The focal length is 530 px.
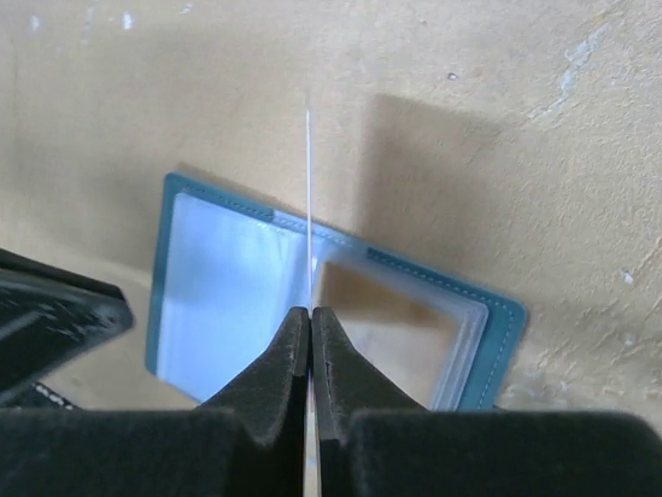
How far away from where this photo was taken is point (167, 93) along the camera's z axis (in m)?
0.230

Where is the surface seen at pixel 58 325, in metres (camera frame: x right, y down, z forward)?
(-0.107, 0.030, 0.200)

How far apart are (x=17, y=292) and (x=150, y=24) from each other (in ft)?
0.410

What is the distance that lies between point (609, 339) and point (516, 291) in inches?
1.18

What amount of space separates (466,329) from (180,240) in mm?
137

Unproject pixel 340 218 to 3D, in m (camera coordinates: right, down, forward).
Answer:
(0.003, -0.011, 0.198)

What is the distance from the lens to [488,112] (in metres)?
0.164

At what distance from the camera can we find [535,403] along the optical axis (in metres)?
0.175

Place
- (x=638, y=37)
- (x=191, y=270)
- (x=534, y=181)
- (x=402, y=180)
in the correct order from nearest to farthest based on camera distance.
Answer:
(x=638, y=37)
(x=534, y=181)
(x=402, y=180)
(x=191, y=270)

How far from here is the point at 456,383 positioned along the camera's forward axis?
18.7 centimetres

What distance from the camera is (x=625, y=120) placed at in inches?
5.75

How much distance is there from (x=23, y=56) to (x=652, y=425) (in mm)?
329

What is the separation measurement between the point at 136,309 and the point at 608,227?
0.731 feet

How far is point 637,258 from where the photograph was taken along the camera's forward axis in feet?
0.496

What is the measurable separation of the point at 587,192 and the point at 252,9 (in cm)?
13.5

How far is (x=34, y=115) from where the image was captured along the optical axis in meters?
0.283

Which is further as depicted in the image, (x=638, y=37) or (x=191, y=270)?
(x=191, y=270)

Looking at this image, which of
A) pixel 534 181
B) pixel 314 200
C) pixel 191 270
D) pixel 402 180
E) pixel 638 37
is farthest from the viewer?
pixel 191 270

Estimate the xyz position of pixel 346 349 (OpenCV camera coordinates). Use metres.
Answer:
(0.003, 0.021, 0.108)

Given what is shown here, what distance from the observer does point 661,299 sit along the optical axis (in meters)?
0.150

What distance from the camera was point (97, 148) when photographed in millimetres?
262

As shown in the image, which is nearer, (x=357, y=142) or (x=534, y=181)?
(x=534, y=181)

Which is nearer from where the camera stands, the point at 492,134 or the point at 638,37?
the point at 638,37
